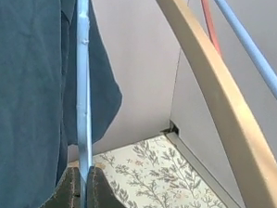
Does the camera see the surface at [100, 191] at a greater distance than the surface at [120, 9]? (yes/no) No
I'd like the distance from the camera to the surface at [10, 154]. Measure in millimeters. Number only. 271
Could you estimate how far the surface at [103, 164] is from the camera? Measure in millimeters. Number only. 651
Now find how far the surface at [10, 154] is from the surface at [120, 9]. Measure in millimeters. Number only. 369
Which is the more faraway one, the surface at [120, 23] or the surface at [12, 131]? surface at [120, 23]
